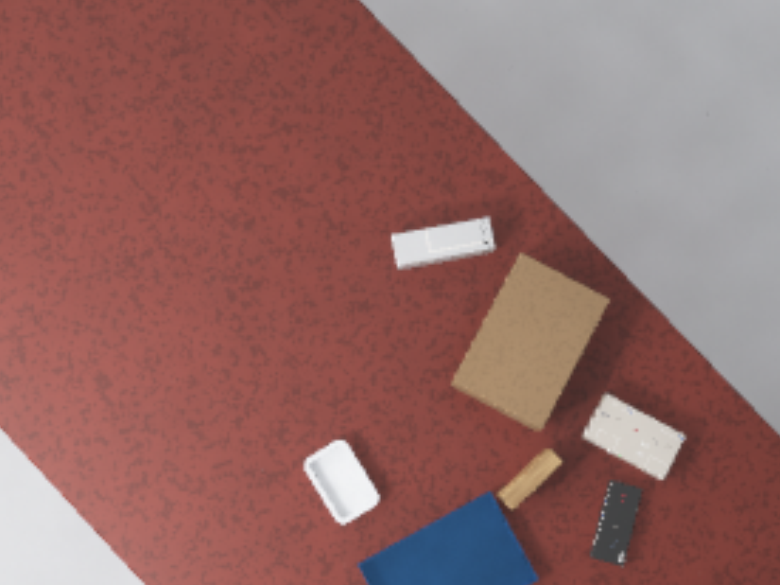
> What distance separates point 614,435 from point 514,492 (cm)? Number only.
11.0
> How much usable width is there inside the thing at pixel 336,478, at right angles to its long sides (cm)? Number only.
3.6
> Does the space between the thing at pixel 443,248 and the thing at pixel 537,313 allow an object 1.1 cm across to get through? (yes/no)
yes
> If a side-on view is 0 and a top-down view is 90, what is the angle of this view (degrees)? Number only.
82
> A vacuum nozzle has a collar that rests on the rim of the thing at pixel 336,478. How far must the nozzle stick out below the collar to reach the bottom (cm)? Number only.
0.8
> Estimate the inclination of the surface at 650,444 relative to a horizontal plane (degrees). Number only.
0
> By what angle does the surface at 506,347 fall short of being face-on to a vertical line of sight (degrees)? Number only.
0
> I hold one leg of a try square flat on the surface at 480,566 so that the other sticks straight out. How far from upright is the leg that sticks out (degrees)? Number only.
0
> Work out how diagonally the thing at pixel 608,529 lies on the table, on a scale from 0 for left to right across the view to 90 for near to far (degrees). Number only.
75
